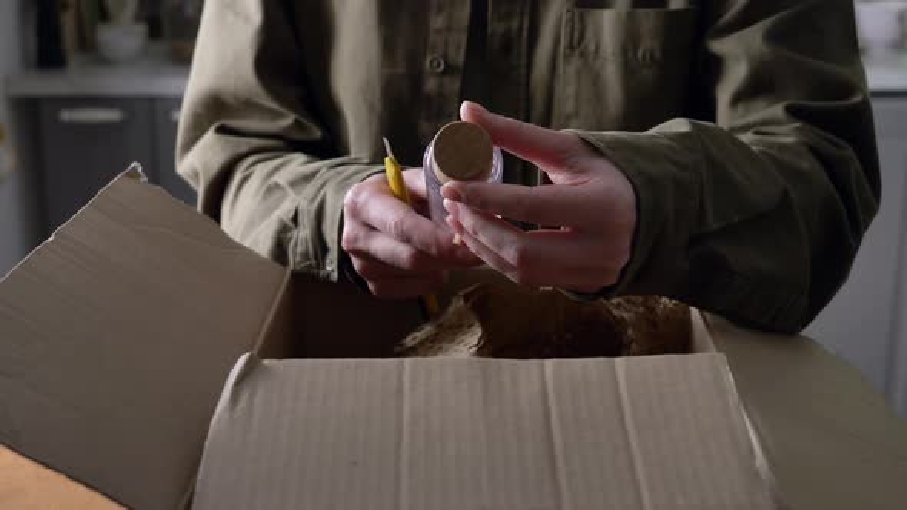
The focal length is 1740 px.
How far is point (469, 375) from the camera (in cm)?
109.4
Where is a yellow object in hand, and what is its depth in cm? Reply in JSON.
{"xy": [408, 200], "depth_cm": 136.8}
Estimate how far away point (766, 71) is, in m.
1.465
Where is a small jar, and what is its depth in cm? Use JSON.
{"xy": [458, 162], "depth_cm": 116.8}
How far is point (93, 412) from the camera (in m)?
1.054
